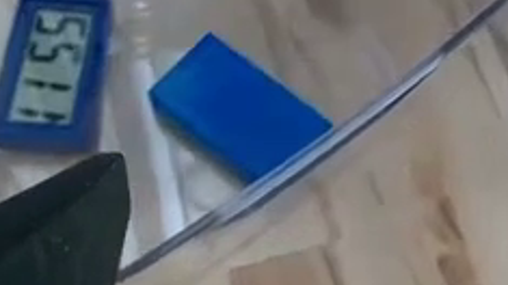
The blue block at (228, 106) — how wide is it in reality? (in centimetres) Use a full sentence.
From the image, the width of the blue block at (228, 106) is estimated at 3.6 cm.
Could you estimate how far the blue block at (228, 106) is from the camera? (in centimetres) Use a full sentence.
The distance from the camera to the blue block at (228, 106) is 25.4 cm.
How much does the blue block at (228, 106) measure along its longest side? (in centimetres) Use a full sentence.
Taking its longest dimension, the blue block at (228, 106) measures about 5.5 cm.
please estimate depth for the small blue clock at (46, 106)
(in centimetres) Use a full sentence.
The estimated depth of the small blue clock at (46, 106) from the camera is 25.0 cm.
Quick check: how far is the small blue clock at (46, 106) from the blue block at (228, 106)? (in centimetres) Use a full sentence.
Between the small blue clock at (46, 106) and the blue block at (228, 106), the distance is 6.5 cm.
